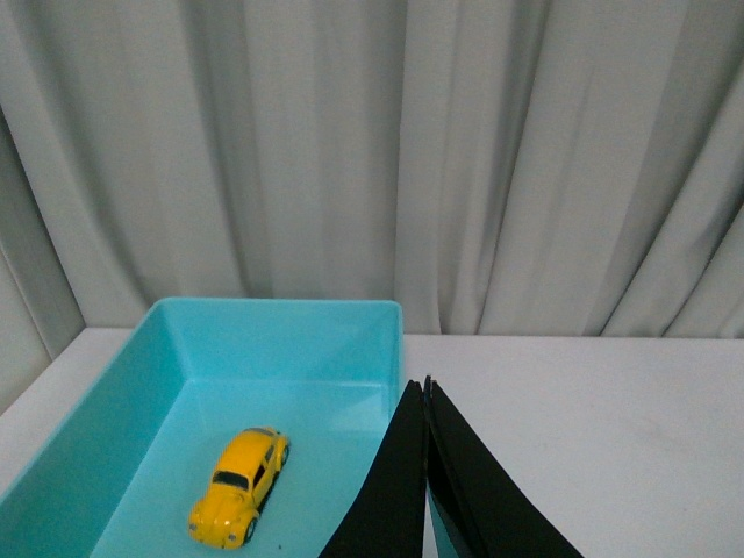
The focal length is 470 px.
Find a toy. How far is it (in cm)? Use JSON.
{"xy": [223, 517], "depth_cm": 31.2}
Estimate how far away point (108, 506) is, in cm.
34.9
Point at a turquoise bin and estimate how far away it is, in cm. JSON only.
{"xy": [210, 369], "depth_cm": 48.2}
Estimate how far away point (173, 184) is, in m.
0.434
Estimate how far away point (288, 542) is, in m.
0.335
